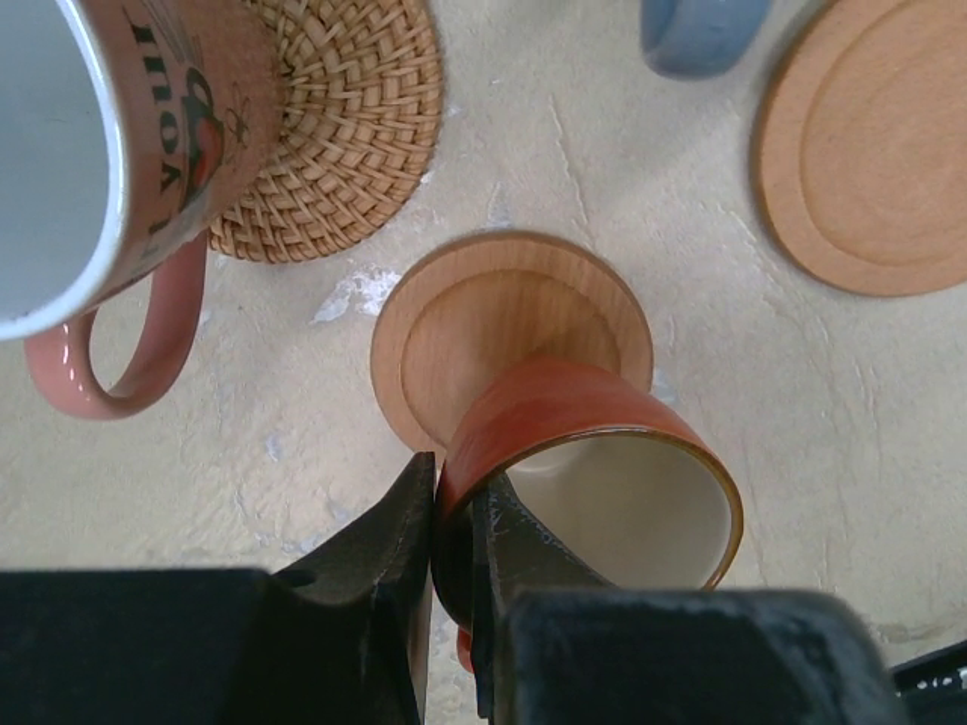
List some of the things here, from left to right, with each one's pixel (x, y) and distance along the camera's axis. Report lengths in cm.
1. pink mug: [127, 127]; 7.5 cm
2. woven wicker coaster: [364, 77]; 15.3 cm
3. round wooden coaster: [473, 308]; 17.9 cm
4. blue mug: [680, 38]; 8.8 cm
5. round wooden coaster: [860, 151]; 15.5 cm

